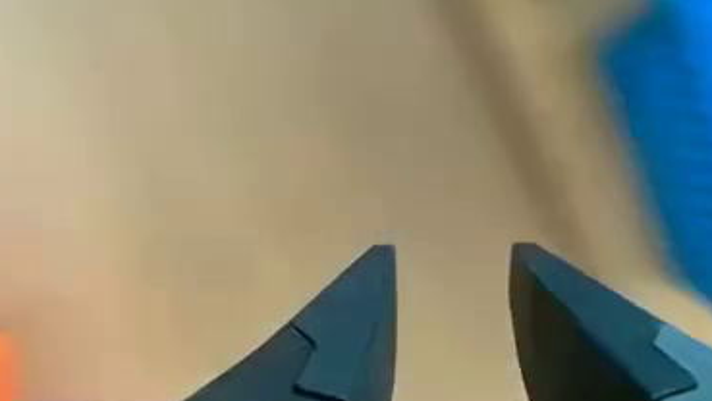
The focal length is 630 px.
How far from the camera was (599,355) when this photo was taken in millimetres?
71

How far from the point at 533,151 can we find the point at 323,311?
183 mm

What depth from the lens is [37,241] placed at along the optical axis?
0.703ft

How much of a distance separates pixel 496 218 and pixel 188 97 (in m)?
0.12

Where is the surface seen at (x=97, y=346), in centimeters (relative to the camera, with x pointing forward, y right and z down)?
(21.8, -8.5, 4.8)

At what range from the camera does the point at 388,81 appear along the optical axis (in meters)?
0.23

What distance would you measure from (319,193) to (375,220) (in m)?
0.02

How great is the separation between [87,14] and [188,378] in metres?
0.13

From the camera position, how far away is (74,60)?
215 millimetres

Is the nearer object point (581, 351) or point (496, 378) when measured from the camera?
point (581, 351)

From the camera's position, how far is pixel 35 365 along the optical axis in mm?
215

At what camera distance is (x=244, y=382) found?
0.208 ft

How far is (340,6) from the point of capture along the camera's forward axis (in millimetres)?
229

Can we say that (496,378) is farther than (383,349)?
Yes

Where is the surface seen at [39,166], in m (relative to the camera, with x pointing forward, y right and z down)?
(0.214, -0.103, -0.011)

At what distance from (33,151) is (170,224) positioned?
0.05m

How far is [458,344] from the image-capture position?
0.24 m

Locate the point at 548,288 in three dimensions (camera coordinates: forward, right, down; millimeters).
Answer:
(87, 27, 12)

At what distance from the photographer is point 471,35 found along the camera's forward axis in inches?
9.36

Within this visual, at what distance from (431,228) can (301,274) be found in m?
0.05

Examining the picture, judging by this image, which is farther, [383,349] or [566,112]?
[566,112]
